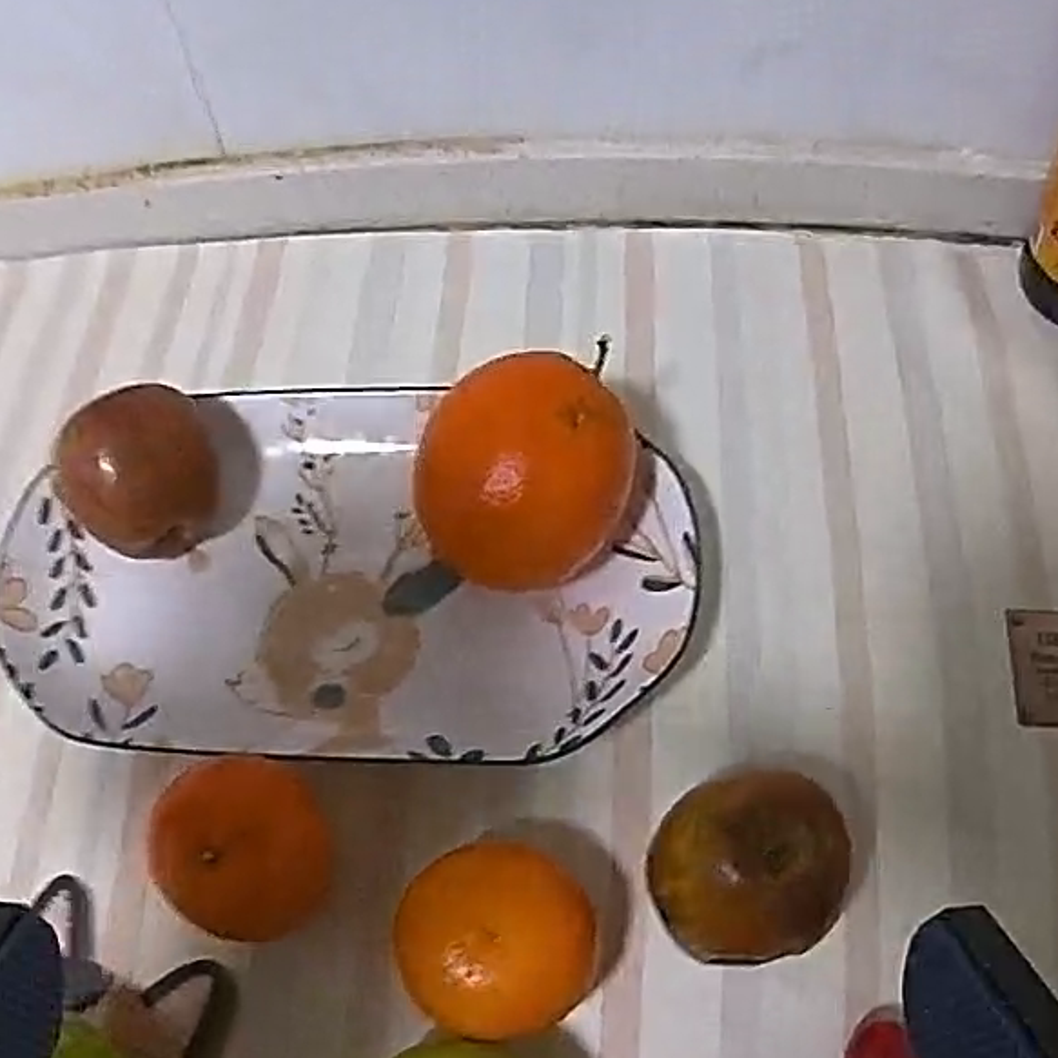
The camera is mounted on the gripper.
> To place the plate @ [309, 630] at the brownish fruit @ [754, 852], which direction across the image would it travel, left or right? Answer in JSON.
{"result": "right"}
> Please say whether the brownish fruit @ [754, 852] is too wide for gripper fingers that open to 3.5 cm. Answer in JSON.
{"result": true}
